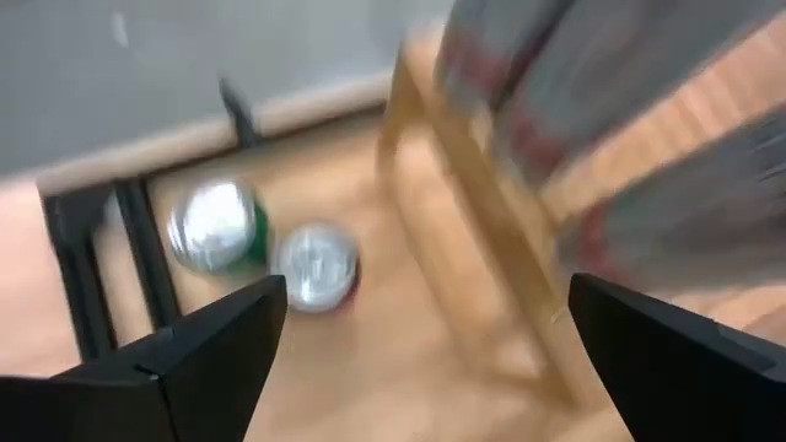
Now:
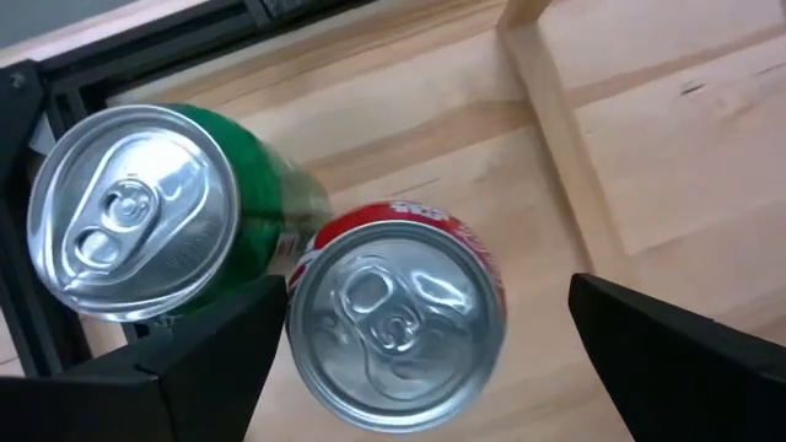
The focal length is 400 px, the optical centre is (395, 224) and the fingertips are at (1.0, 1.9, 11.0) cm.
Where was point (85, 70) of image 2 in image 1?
[142, 174]
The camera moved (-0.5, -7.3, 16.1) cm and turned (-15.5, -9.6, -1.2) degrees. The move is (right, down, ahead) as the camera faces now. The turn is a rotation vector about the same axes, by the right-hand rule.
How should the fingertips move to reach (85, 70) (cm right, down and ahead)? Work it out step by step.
Same point in image 1: (142, 174)
Lens distortion: small
With the camera's turn undone = (142, 174) rotated by (15.5, 9.6, 1.2) degrees = (216, 62)
Disparity in x = 216 - 85 = 131 px
Pixels from centre = 216 - 395 = -179 px
Depth = (focal length * move right - pixels from centre * move ahead) / disparity = (400 * (-0.5) - (-179) * 16.1) / 131 = (-200 - (-2881.9)) / 131 = 2681.9 / 131 = 20.5 cm
Right of the camera ~ -16.2 cm
Down from the camera ~ -8.0 cm
From the fingertips = (right, down, depth) - fingertips = (-16.2, -8.0, 20.5) - (1.0, 1.9, 11.0) = (-17.2, -9.9, 9.5) cm
Between the fingers? no
